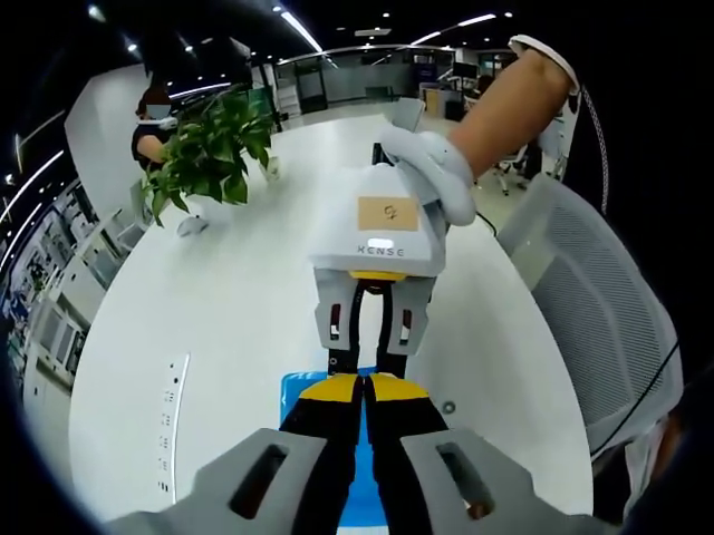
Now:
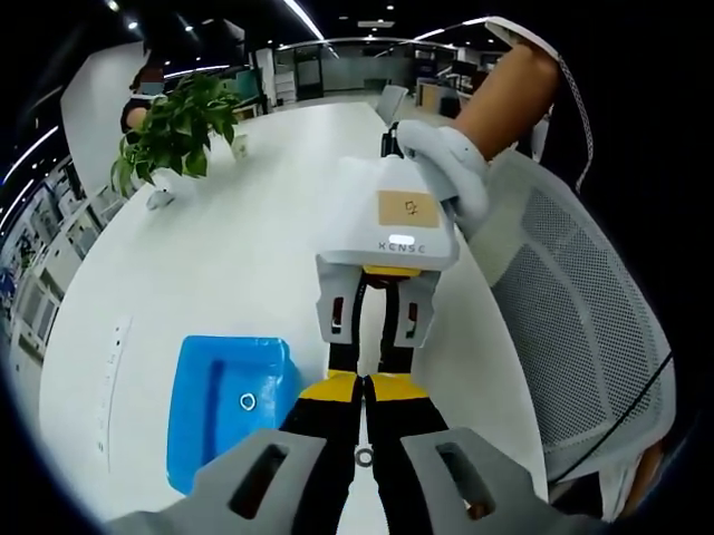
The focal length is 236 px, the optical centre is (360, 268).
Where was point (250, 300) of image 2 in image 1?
hidden
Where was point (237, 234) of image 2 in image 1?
[295, 262]
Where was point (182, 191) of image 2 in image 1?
[216, 216]
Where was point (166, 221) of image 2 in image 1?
[203, 248]
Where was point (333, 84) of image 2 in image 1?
[335, 94]
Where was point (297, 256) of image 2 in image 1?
hidden
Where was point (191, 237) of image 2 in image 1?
[242, 266]
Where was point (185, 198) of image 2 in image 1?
[221, 224]
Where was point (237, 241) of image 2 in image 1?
[298, 269]
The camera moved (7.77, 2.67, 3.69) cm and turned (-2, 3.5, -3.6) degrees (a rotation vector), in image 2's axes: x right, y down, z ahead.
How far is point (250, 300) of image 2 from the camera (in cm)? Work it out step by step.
Same point in image 1: hidden, so can't triangulate
Depth by eye ~ 28.3 cm
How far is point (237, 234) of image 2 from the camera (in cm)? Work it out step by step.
Same point in image 1: (295, 262)
Lens distortion: too large to triangulate
Depth by eye ~ 37.7 cm
